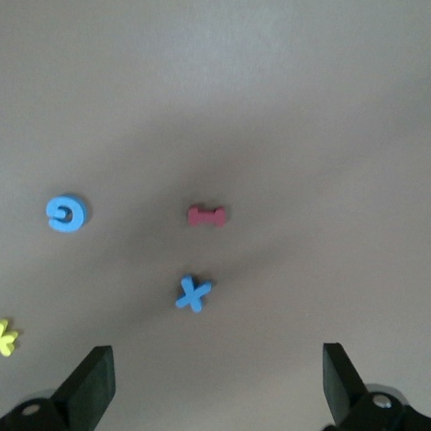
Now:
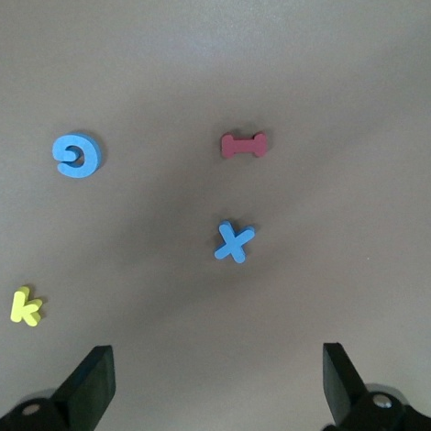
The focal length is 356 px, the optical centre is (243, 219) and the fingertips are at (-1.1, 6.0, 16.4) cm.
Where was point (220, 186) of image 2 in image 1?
[185, 247]
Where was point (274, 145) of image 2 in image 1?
[232, 218]
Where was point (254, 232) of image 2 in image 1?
[211, 286]
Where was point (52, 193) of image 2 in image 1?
[42, 244]
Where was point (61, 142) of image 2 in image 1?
[54, 202]
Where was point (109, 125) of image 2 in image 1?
[95, 190]
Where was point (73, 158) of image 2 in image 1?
[63, 215]
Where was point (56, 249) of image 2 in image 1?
[37, 289]
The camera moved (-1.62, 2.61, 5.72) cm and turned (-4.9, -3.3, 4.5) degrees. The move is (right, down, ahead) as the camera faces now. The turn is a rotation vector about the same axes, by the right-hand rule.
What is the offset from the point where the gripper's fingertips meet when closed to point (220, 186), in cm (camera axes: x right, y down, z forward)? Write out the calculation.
Same point in image 1: (185, 247)
Lens distortion: small
Corrected for the turn = (185, 247) rotated by (4.9, 3.3, -4.5) degrees = (207, 220)
Disparity in y = 220 − 186 = 34 px
Pixels from centre = 220 − 219 = 1 px
Depth = (focal length × move down − pixels from centre × move ahead) / disparity = (356 × 2.61 − 1 × 5.72) / 34 = (929.16 − 5.72) / 34 = 923.44 / 34 = 27.2 cm
Right of the camera = (x − centre x) × depth / focal length = (220 − 243) × 27.2 / 356 = -1.8 cm
Down from the camera = (y − centre y) × depth / focal length = (186 − 219) × 27.2 / 356 = -2.5 cm
Offset = (right, down, depth) − fingertips = (-1.8, -2.5, 27.2) − (-1.1, 6.0, 16.4) = (-0.7, -8.5, 10.8) cm
Between the fingers? no
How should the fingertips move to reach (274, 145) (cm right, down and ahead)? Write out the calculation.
Same point in image 1: (232, 218)
Lens distortion: small
Corrected for the turn = (232, 218) rotated by (4.9, 3.3, -4.5) degrees = (251, 188)
Disparity in y = 188 − 145 = 43 px
Pixels from centre = 188 − 219 = -31 px
Depth = (focal length × move down − pixels from centre × move ahead) / disparity = (356 × 2.61 − (-31) × 5.72) / 43 = (929.16 − (-177.32)) / 43 = 1106.48 / 43 = 25.7 cm
Right of the camera = (x − centre x) × depth / focal length = (274 − 243) × 25.7 / 356 = 2.2 cm
Down from the camera = (y − centre y) × depth / focal length = (145 − 219) × 25.7 / 356 = -5.3 cm
Offset = (right, down, depth) − fingertips = (2.2, -5.3, 25.7) − (-1.1, 6.0, 16.4) = (3.3, -11.3, 9.3) cm
Between the fingers? no
